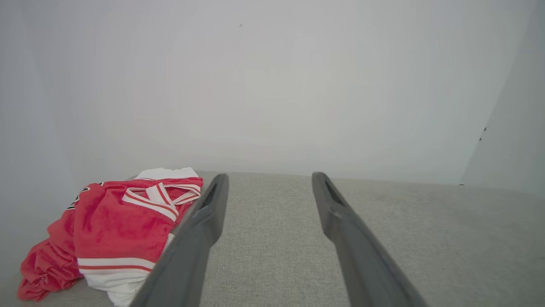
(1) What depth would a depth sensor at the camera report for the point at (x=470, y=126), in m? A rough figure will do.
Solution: 0.66 metres, roughly.
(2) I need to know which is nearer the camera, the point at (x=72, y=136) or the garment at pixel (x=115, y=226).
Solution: I'd say the garment at pixel (x=115, y=226).
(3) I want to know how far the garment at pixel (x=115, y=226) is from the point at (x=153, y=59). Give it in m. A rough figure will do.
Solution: They're about 0.44 metres apart.
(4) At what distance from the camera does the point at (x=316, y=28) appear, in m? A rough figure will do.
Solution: Roughly 0.52 metres.
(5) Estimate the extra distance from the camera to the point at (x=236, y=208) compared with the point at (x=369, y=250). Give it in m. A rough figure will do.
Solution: About 0.29 metres.
